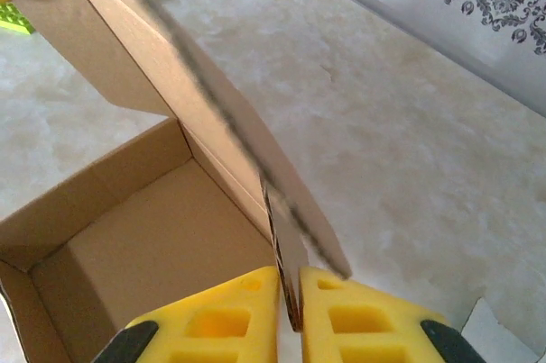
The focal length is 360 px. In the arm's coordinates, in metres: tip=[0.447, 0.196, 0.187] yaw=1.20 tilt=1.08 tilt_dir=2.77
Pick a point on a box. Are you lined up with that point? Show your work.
Box: at (163, 219)
Going straight down, the gripper lands at: (287, 358)
Gap right in the picture ~ -0.097 m
Gap up in the picture ~ 0.095 m
Picture right, in the arm's axes = (cos(yaw), sin(yaw)) = (cos(1.20), sin(1.20)) = (0.362, 0.932)
Picture up, in the arm's axes = (-sin(yaw), cos(yaw)) = (-0.932, 0.362)
Move = gap right * picture right + gap up * picture up = -0.097 * (0.362, 0.932) + 0.095 * (-0.932, 0.362) = (-0.124, -0.056) m
Goal = tip + move = (0.447, 0.196) + (-0.124, -0.056) = (0.323, 0.140) m
Length of the move = sqrt((-0.124)**2 + (-0.056)**2) = 0.136 m
Lined up (within 0.02 m)? 0.136 >= 0.02, so no
